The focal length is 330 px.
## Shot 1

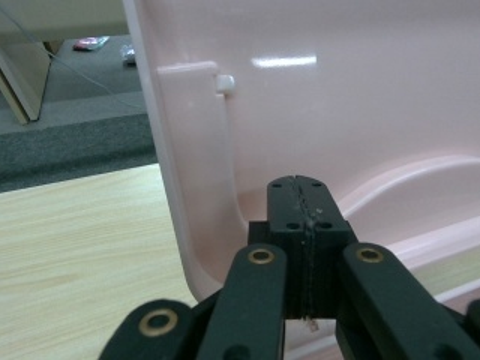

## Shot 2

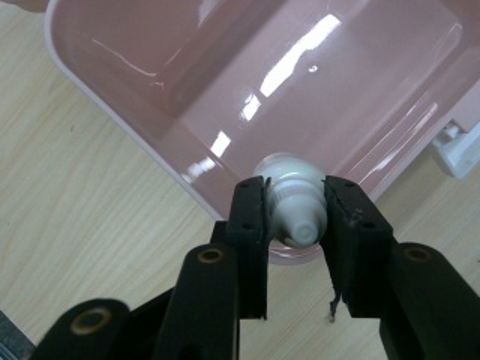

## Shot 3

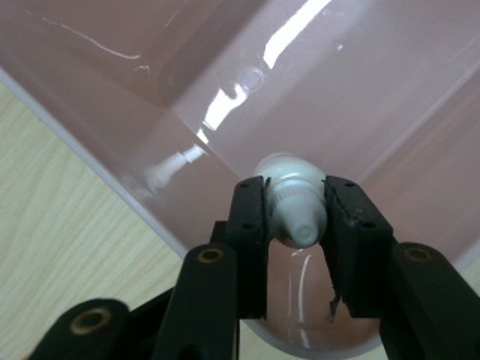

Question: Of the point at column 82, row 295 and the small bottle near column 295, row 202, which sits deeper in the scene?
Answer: The point at column 82, row 295

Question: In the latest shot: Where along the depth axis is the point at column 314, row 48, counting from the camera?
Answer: 0.200 metres

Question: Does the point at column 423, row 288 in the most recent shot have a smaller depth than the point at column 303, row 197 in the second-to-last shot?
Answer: Yes

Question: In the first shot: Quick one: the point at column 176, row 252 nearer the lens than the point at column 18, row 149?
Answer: Yes

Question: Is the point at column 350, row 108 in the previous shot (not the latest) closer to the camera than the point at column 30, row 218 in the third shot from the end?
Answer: Yes

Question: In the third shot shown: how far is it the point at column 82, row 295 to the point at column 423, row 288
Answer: 0.241 metres

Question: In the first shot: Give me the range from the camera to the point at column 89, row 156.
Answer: 1.288 metres

